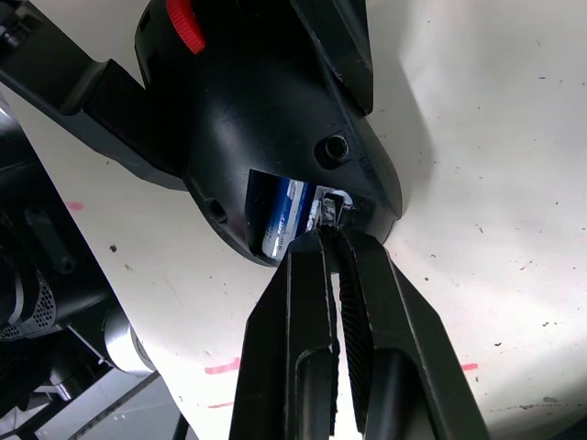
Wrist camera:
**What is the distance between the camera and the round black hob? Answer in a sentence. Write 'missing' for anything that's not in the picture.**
missing

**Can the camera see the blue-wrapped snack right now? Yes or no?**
No.

